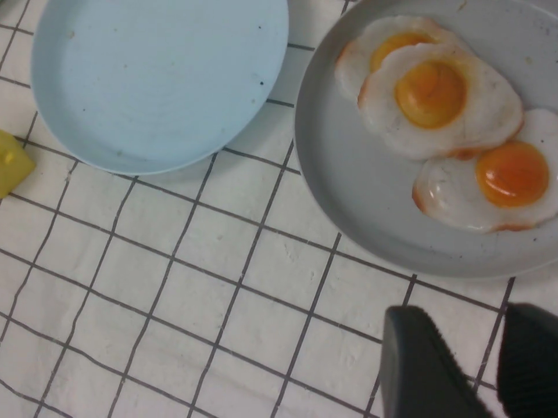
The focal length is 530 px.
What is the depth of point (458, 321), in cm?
29.2
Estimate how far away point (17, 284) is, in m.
0.371
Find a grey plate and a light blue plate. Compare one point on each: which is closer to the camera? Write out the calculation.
Grey plate: pixel (541, 38), depth: about 30.8 cm
Light blue plate: pixel (156, 70), depth: about 37.2 cm
Comparison: 30.8 < 37.2
Closer to the camera: grey plate
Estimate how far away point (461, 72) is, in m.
0.301
